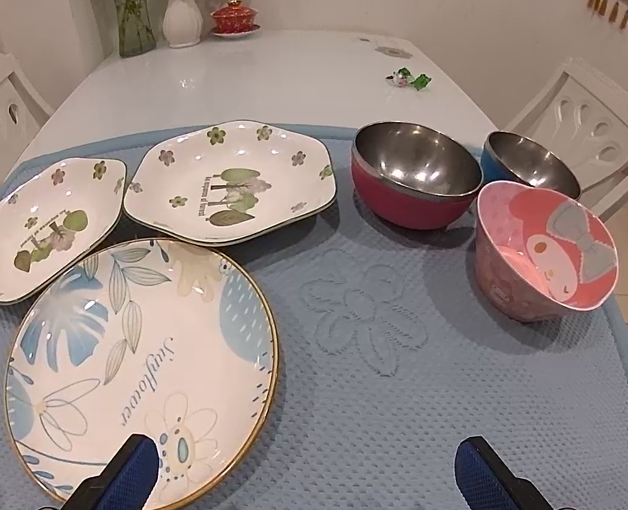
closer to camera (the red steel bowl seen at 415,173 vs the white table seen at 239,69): the red steel bowl
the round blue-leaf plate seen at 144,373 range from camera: 22 centimeters
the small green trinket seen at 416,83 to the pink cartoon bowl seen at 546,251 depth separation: 29 centimeters
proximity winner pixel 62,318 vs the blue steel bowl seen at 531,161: pixel 62,318
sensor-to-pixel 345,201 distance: 35 centimeters
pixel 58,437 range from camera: 18 centimeters
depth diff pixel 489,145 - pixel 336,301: 7 centimeters
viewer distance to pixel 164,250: 27 centimeters
